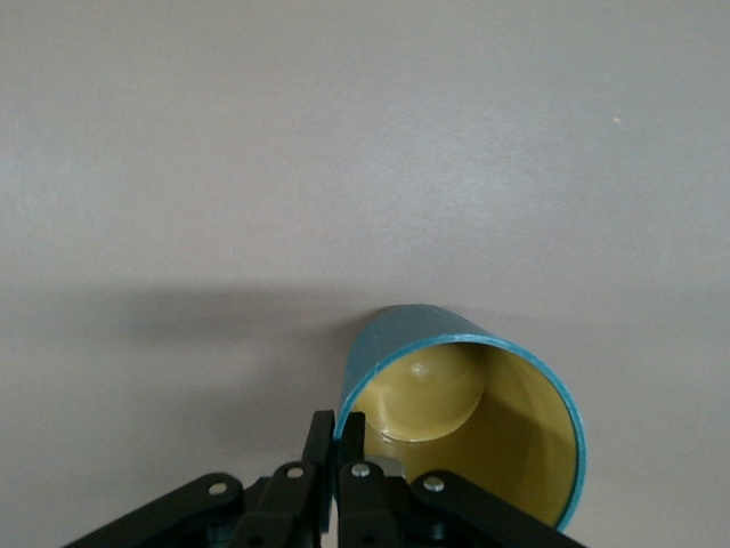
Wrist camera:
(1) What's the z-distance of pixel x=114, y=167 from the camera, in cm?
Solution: 23.0 cm
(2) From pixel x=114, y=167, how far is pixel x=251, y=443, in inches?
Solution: 6.5 in
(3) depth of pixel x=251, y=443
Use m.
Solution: 0.245 m
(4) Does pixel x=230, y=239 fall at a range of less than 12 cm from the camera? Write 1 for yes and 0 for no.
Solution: 0
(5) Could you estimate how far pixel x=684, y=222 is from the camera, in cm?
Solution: 24.4 cm
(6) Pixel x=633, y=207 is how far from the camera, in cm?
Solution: 24.2 cm
